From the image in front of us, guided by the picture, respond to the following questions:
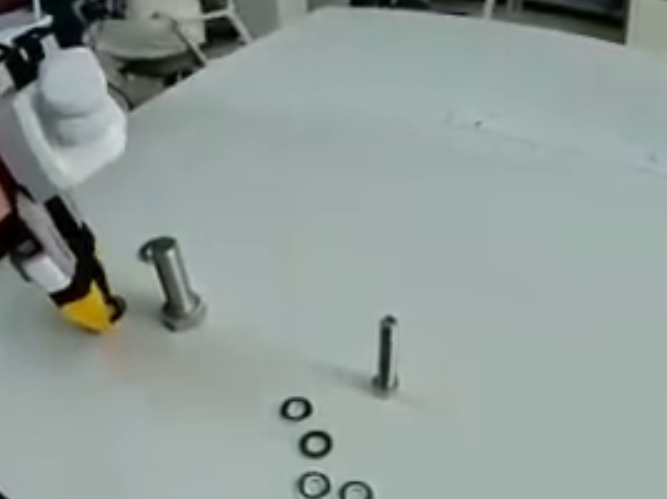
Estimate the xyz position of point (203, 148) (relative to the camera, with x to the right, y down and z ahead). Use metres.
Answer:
(-0.153, -0.124, 0.612)

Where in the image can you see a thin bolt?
[385, 355]

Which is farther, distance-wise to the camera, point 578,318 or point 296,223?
point 296,223

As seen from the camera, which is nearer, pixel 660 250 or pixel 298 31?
pixel 660 250

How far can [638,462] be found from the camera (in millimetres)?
264

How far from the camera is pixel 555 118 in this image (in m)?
0.635

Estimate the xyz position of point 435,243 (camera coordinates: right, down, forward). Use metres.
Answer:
(0.086, -0.006, 0.438)

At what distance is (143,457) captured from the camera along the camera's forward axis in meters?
0.287

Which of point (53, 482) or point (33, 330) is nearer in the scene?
point (53, 482)

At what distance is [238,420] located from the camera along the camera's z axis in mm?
309

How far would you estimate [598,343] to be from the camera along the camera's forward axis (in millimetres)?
342

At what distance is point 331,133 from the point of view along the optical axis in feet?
2.015

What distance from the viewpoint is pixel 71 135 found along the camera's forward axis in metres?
0.265

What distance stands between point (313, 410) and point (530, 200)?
11.95 inches

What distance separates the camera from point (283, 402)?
0.318 meters

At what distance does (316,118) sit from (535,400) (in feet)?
1.503

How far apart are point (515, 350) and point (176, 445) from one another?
0.761 feet

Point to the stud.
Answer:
[171,283]

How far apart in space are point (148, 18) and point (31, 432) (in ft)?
7.396
